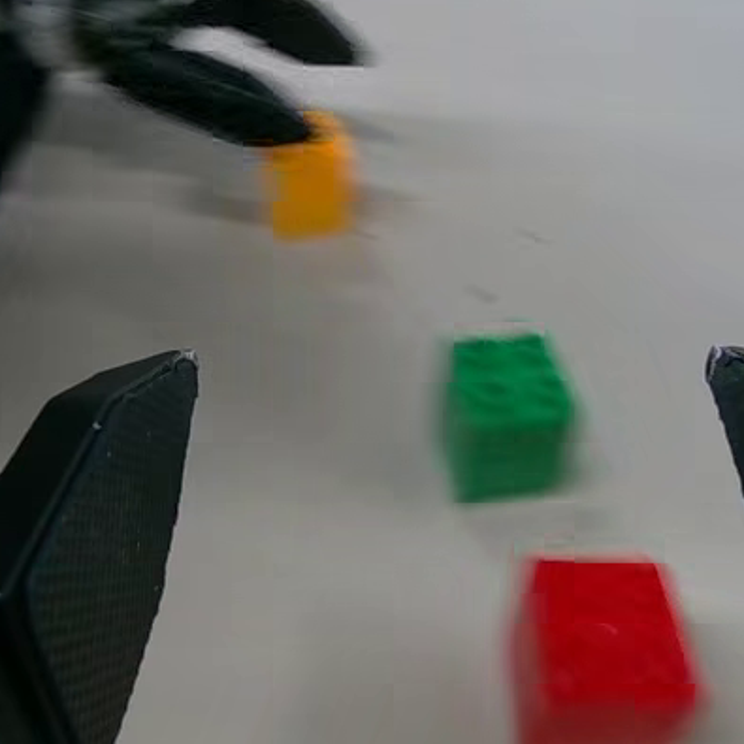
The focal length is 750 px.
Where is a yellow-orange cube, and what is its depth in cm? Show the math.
Location: (324, 215)
Endpoints: (265, 179), (351, 169)
Size in pixels = √((351 - 265)² + (179 - 169)²) = 87 px
Physical size ≈ 2.8 cm
Distance from the camera = focal length × physical size / size in pixels = 750 × 2.8 / 87 = 24.1 cm
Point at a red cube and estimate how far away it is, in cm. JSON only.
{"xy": [601, 663], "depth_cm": 11.6}
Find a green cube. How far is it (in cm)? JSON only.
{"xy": [509, 400], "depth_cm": 16.5}
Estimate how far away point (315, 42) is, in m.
0.309
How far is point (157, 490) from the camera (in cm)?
8.4
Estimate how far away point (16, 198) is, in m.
0.255
